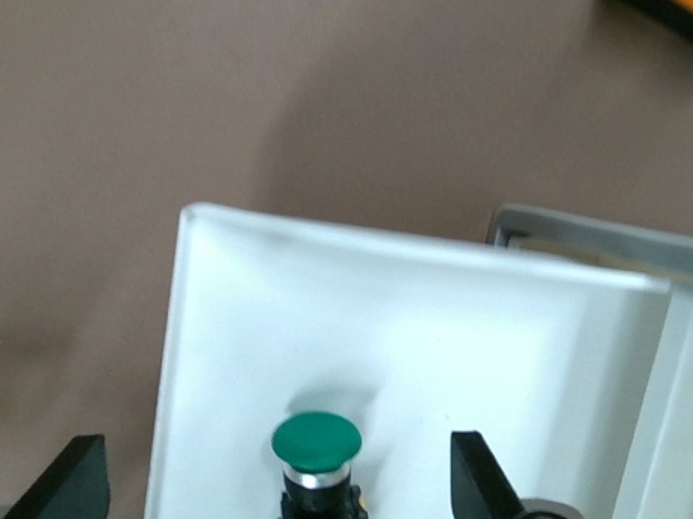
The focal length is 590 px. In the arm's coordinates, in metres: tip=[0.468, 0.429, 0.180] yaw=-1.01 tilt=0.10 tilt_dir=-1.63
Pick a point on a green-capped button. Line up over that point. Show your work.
Green-capped button: pixel (315, 441)
Spot straight below the gripper: (272, 317)
Gap right in the image ≈ 0.017 m
Gap up in the image ≈ -0.050 m
Image right, in the arm's axes = (cos(yaw), sin(yaw)) = (cos(-1.01), sin(-1.01)) = (0.532, -0.847)
Image up, in the arm's axes = (-sin(yaw), cos(yaw)) = (0.847, 0.532)
Move = gap right · image right + gap up · image up = 0.017 · (0.532, -0.847) + (-0.050) · (0.847, 0.532) = (-0.033, -0.041) m
Goal = tip + move = (0.468, 0.429) + (-0.033, -0.041) = (0.435, 0.388) m
Distance to move = √((-0.033)² + (-0.041)²) = 0.053 m
Lined up already (within 0.02 m)? 0.053 ≥ 0.02, so no
